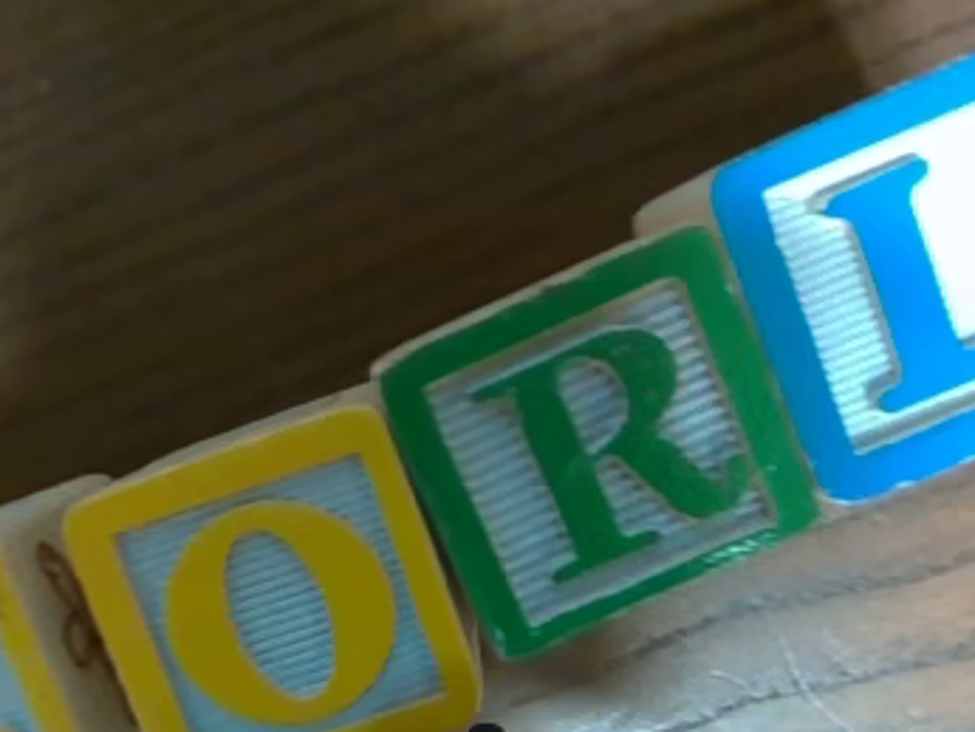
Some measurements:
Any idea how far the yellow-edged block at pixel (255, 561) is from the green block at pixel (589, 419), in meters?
Roughly 0.030 meters in a straight line.
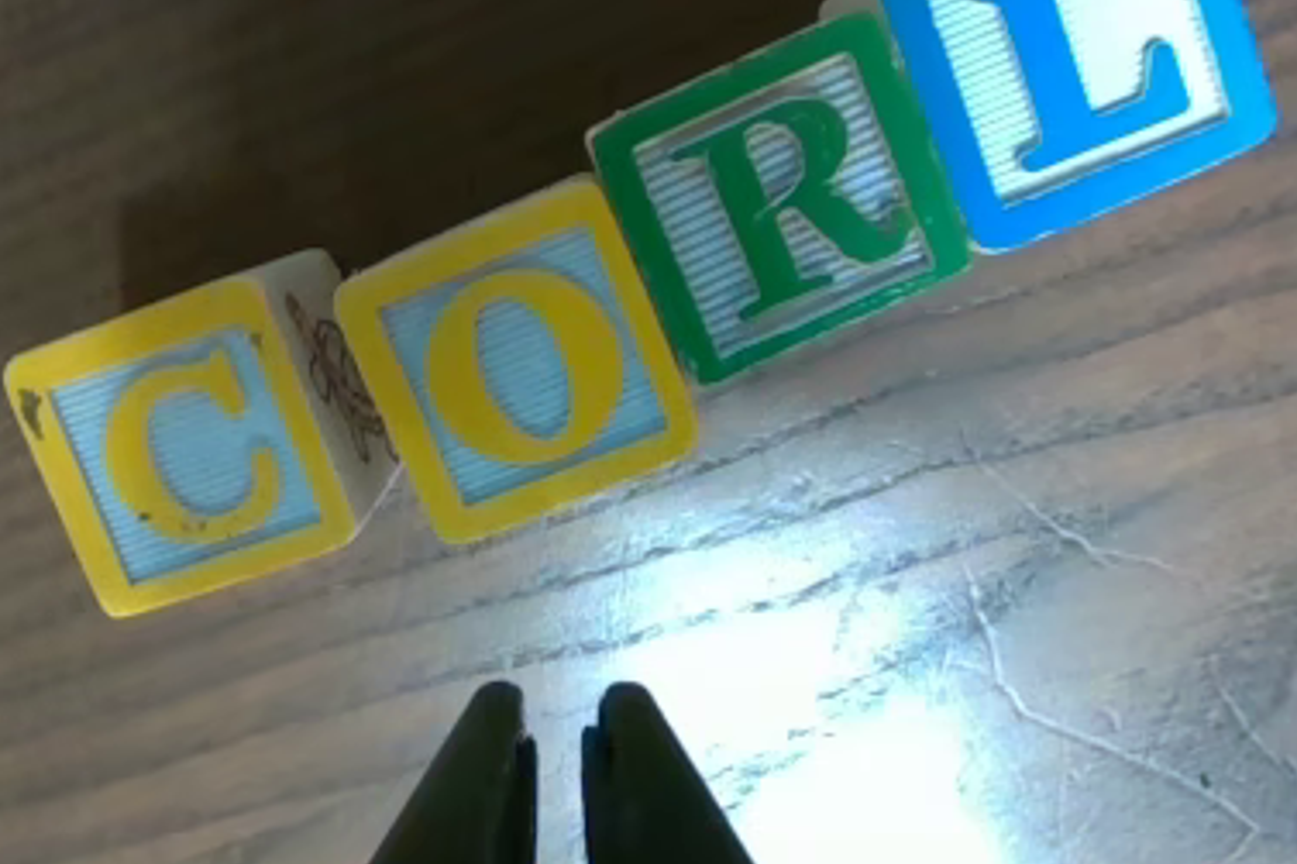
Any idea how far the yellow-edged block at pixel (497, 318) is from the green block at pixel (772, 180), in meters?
Roughly 0.030 meters in a straight line.
